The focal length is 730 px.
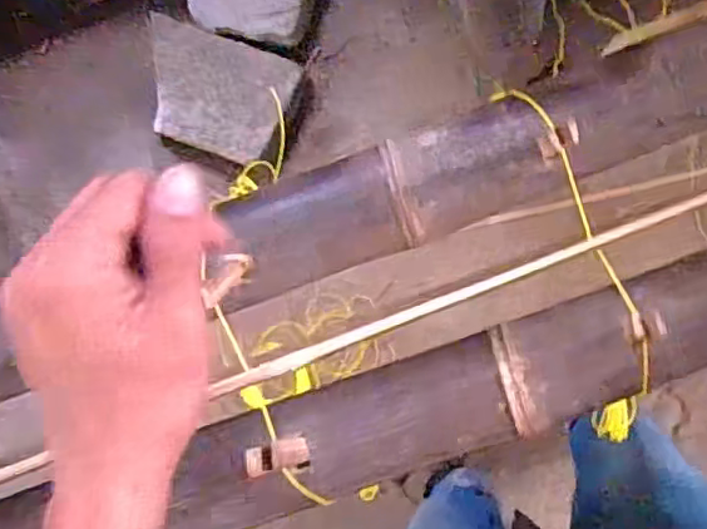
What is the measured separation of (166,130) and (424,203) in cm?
97.4

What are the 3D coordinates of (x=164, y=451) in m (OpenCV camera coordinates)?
(-0.065, 0.065, 0.274)

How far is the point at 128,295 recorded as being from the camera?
0.269 meters

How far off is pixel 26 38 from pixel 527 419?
131.0 cm

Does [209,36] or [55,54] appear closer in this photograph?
[209,36]

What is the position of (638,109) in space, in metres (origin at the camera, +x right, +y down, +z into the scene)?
(0.163, -0.088, 0.392)

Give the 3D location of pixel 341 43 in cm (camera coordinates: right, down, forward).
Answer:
(-1.9, -39.2, 126.7)

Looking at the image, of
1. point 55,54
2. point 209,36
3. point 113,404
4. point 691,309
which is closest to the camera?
point 113,404

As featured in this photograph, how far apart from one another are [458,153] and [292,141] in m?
0.909

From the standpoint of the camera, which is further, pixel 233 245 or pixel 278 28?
pixel 278 28

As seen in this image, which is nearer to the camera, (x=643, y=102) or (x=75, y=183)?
(x=643, y=102)

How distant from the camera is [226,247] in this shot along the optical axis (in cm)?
40.3

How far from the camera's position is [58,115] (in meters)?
1.476

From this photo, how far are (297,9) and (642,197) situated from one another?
979mm

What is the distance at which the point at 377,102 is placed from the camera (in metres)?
1.306

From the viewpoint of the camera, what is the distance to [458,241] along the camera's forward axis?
0.416 meters

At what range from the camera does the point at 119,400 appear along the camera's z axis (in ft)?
0.877

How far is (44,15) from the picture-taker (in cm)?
139.9

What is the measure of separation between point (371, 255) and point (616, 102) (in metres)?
0.165

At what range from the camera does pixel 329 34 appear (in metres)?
1.260

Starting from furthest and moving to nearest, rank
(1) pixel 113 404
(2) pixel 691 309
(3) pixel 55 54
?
1. (3) pixel 55 54
2. (2) pixel 691 309
3. (1) pixel 113 404

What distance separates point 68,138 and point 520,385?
4.362ft

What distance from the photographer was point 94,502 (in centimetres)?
26.5
